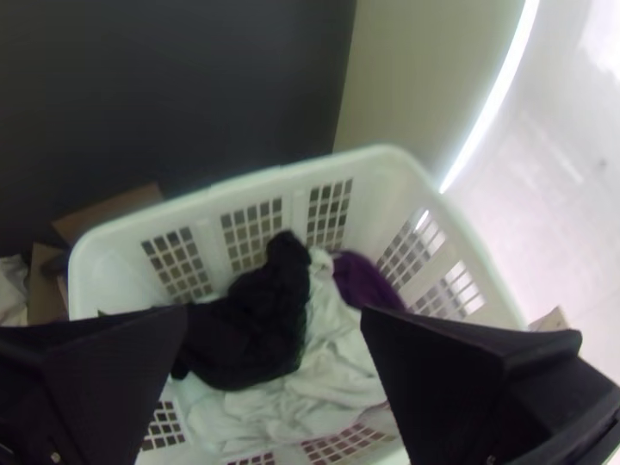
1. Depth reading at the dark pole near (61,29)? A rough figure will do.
I can't find the dark pole in this picture.
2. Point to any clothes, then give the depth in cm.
(250,331), 43 cm
